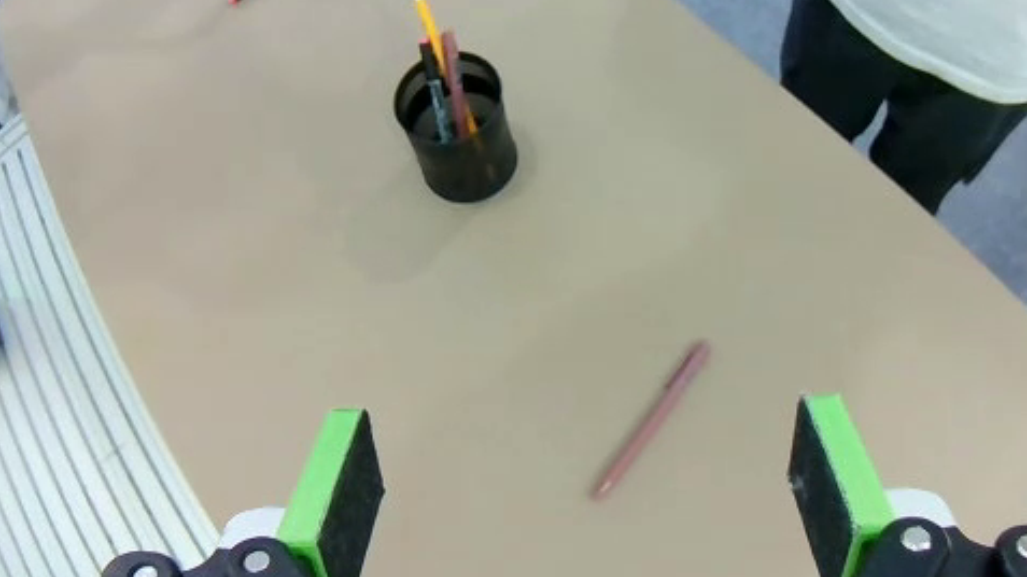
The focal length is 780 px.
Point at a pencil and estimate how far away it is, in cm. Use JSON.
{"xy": [698, 352], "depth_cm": 56.6}
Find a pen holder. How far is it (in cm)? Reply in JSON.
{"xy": [470, 169], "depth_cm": 59.4}
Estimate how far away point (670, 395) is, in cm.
55.3
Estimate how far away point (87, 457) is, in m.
0.682
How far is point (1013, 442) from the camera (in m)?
0.518
